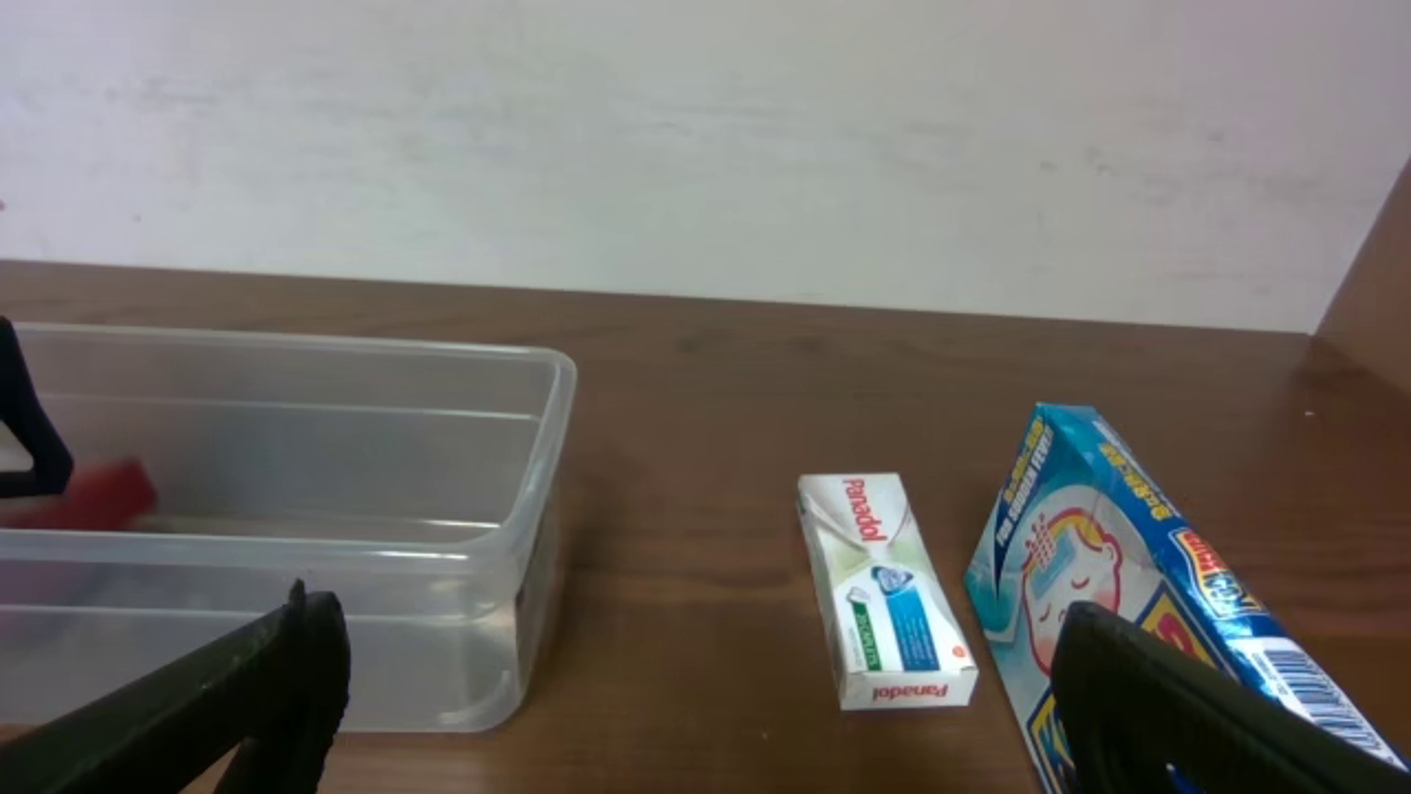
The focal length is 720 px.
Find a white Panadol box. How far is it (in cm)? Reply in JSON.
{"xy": [905, 662], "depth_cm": 27.0}
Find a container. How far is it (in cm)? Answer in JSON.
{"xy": [349, 455], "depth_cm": 33.7}
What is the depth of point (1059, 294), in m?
0.612
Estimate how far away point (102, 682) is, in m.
0.244
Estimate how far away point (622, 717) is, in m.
0.272
